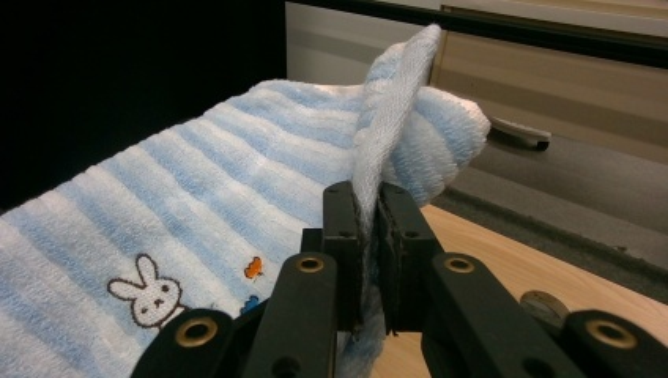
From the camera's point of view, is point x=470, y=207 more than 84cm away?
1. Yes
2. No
1
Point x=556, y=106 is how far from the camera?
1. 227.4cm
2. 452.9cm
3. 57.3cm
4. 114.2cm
4
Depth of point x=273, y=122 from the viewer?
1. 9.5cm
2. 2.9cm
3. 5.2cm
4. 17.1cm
4
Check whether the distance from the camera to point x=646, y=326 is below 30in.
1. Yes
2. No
1
